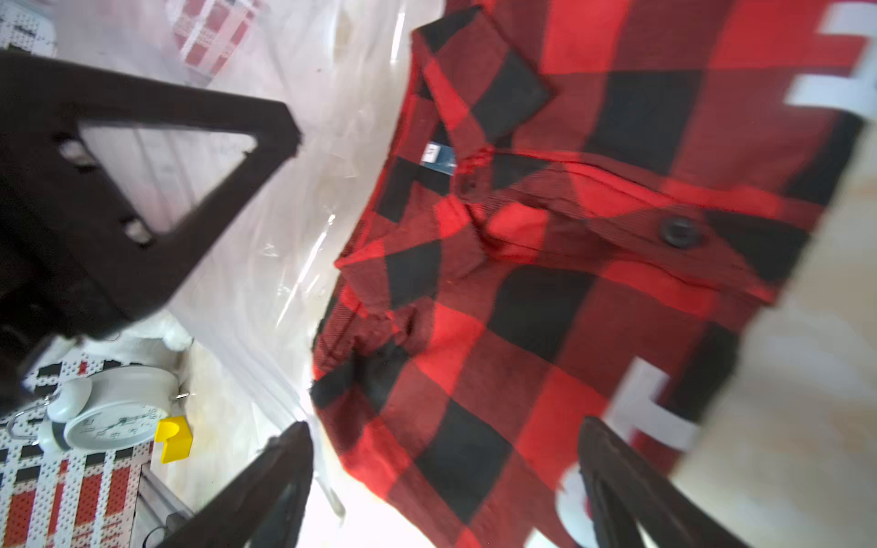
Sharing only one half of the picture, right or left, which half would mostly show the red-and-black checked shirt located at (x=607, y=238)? Right.
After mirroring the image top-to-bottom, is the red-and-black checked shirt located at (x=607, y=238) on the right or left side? Right.
